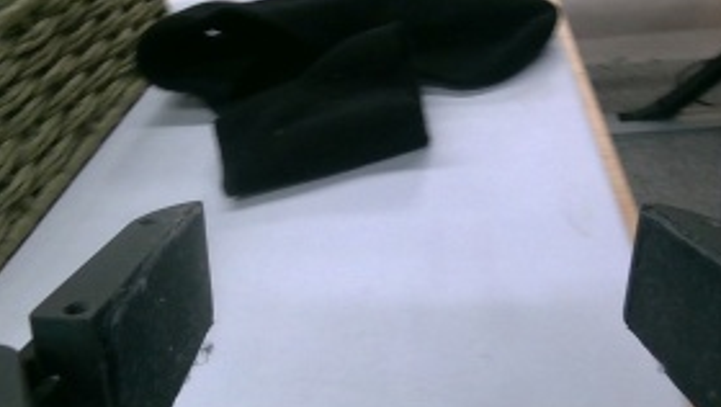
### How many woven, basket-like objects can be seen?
Just one

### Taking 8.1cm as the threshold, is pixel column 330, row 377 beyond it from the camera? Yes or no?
yes

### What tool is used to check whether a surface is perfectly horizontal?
A spirit level

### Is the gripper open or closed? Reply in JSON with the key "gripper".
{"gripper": "open"}

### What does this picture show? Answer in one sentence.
A folded black fabric item that looks like a sock lies on a white tabletop, with dark gripper jaws at the sides and a woven, basket-like object at the upper left.

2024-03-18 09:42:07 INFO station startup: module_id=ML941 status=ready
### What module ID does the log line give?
ML941

